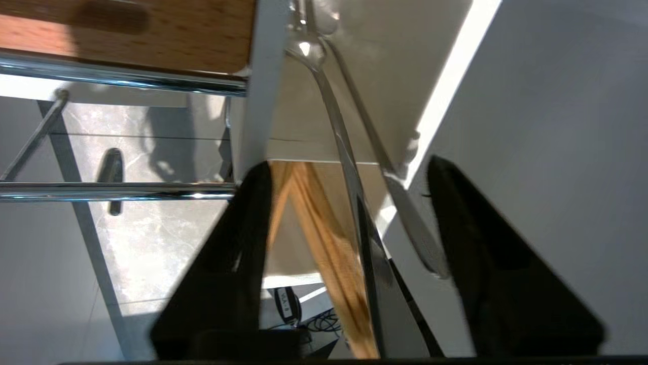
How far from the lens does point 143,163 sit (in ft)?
2.626

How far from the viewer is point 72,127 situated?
2.297 feet

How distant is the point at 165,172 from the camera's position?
0.834 meters

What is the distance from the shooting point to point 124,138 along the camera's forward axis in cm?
74.8

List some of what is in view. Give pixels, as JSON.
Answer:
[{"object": "wooden chopsticks", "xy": [324, 237]}, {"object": "fork", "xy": [349, 171]}]

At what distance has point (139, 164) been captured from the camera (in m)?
0.799

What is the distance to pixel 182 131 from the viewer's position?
2.549 feet

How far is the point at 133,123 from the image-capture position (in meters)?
0.732

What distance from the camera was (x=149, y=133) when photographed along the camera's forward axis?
757mm
